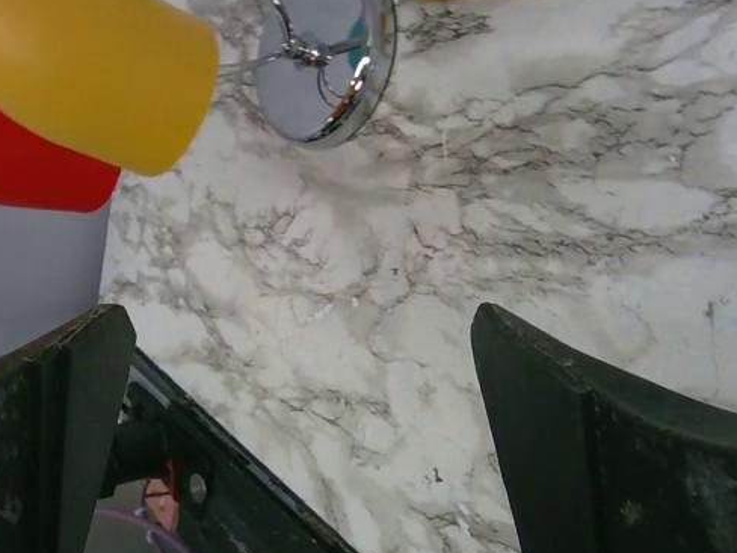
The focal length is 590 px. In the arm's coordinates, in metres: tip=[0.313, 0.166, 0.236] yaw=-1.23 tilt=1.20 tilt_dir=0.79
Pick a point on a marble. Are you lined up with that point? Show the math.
Marble: at (577, 159)
Going straight down, the gripper lands at: (644, 307)
Error right in the picture ≈ -0.028 m
Error up in the picture ≈ 0.081 m
Picture right, in the arm's axes = (cos(yaw), sin(yaw)) = (cos(-1.23), sin(-1.23)) = (0.334, -0.942)
Picture up, in the arm's axes = (-sin(yaw), cos(yaw)) = (0.942, 0.334)
Move = error right × picture right + error up × picture up = -0.028 × (0.334, -0.942) + 0.081 × (0.942, 0.334) = (0.067, 0.053) m
Target = tip + move = (0.313, 0.166) + (0.067, 0.053) = (0.380, 0.219) m
Length of the move = √(0.067² + 0.053²) = 0.085 m
Lined up (within 0.02 m)? 0.085 ≥ 0.02, so no
